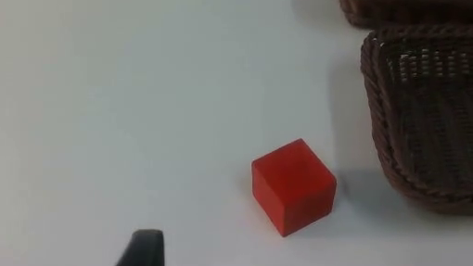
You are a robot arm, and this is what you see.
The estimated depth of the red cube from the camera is 44 cm.
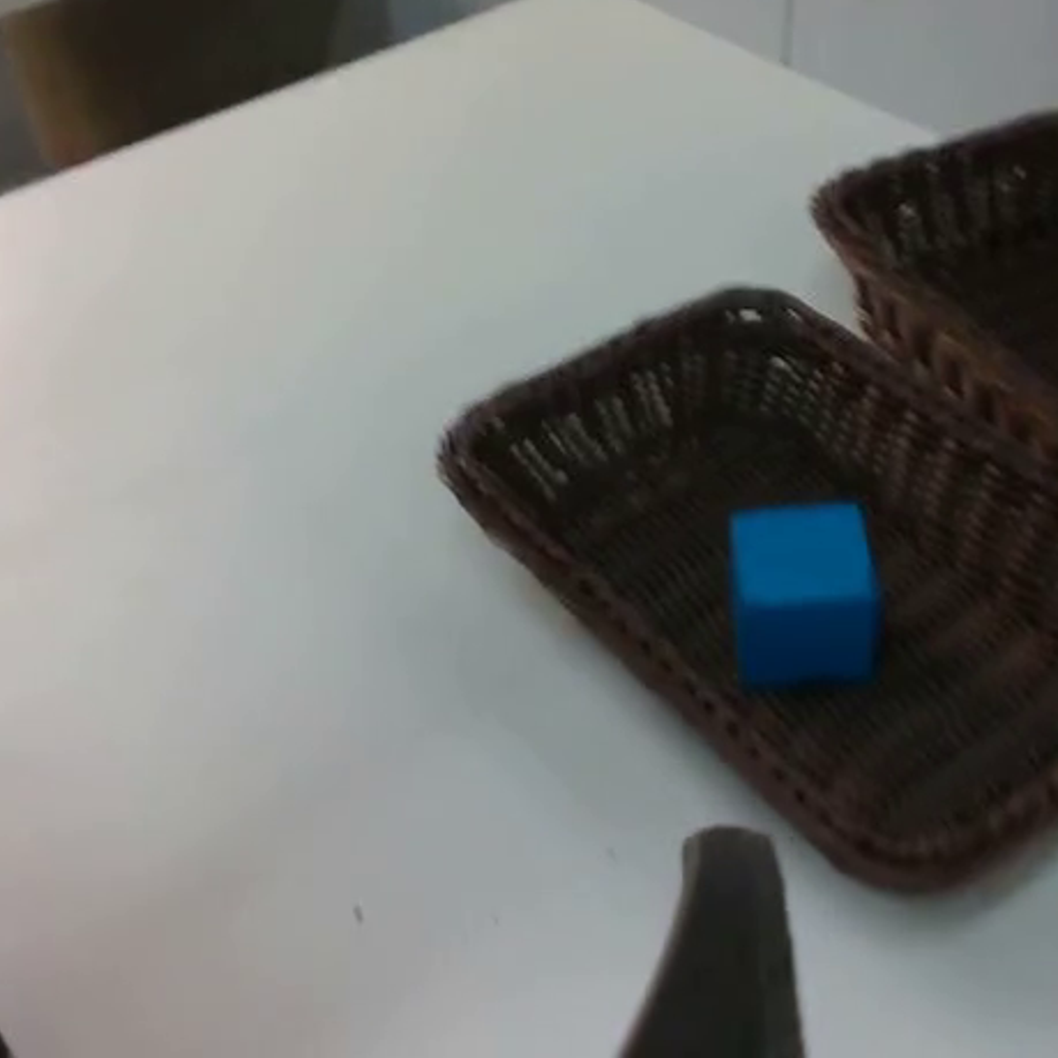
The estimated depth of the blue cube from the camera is 51 cm.
